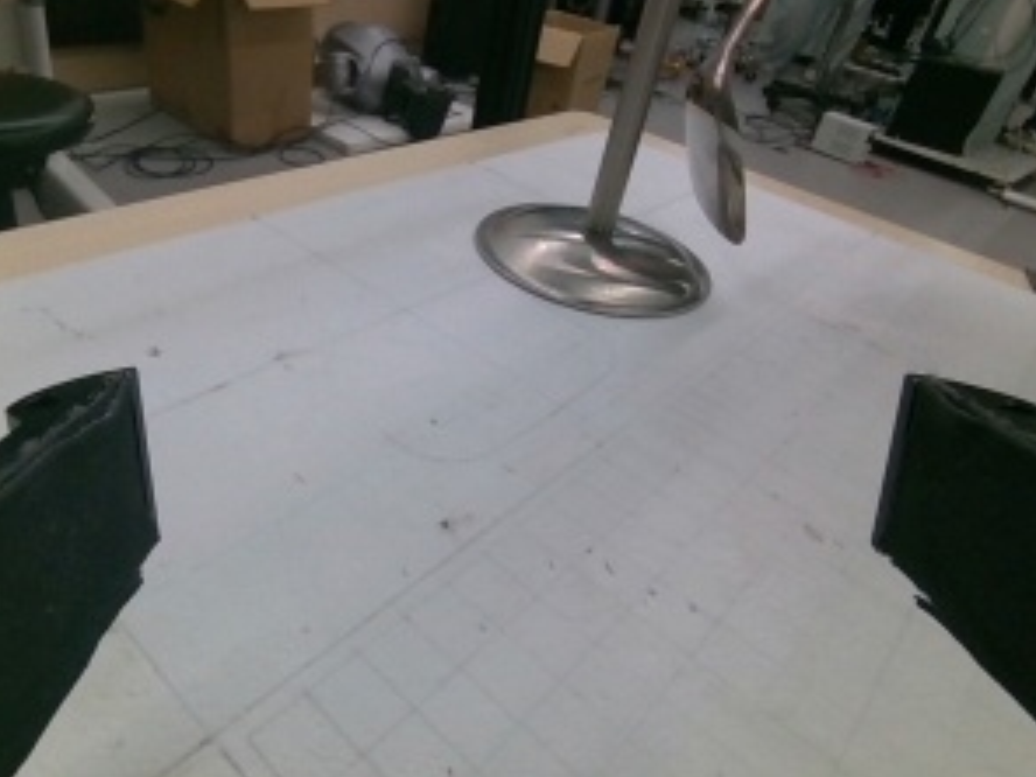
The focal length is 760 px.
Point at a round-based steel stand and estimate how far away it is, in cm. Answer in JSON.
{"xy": [582, 257], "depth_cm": 46.4}
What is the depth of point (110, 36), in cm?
241.9
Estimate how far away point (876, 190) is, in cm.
303.9
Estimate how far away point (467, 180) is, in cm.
56.4
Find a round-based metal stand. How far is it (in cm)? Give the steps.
Position in the image: (624, 274)
Opposite edges: (476, 232), (707, 290)
Size in pixels = sqrt((707 - 476)^2 + (290 - 232)^2) = 238 px
Physical size ≈ 14.6 cm
Distance from the camera = focal length * physical size / size in pixels = 760 * 14.6 / 238 = 46.6 cm
